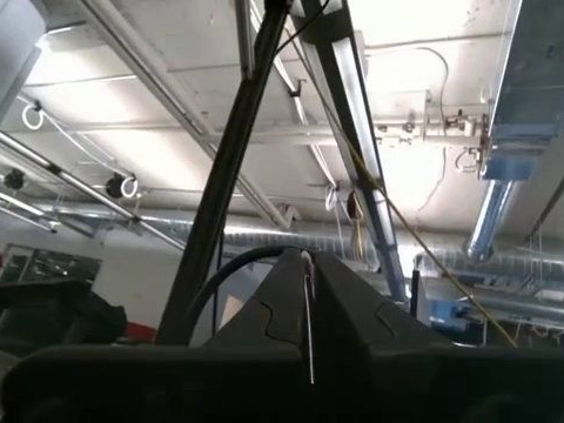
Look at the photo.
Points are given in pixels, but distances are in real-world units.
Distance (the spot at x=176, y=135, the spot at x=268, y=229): 170cm
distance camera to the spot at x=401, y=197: 383cm
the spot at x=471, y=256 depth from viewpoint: 420cm
